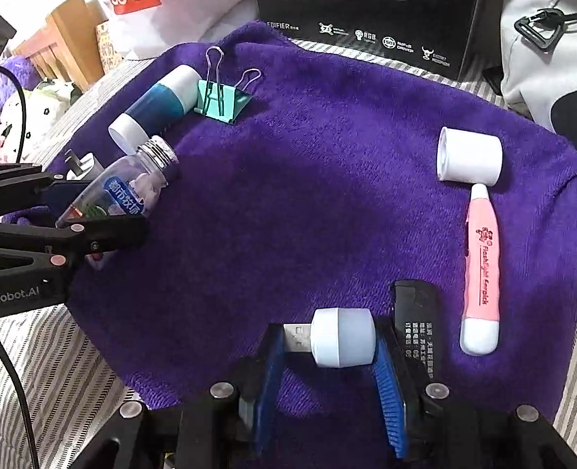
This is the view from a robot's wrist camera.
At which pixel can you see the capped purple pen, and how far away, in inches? Can't see any capped purple pen.
What's the camera's distance to point x=514, y=47? [inches] 5.6
Locate a pink flashlight earpick pen and estimate the distance from the camera (inches). x=481, y=270, 4.5 inches
what depth is point x=262, y=162 at
[inches] 7.1
